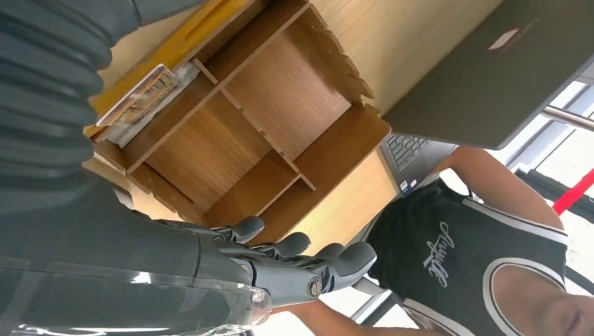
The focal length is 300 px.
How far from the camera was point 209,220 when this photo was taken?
0.31m

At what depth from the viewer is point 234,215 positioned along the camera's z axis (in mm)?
292

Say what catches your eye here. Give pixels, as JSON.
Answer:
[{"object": "wooden organizer", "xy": [281, 99]}, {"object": "printed card", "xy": [143, 94]}]

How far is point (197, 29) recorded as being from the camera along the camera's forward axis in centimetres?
23.5

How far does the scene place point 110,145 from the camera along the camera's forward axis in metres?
0.25

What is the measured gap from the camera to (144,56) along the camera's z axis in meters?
0.27

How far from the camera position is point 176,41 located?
24.5 centimetres
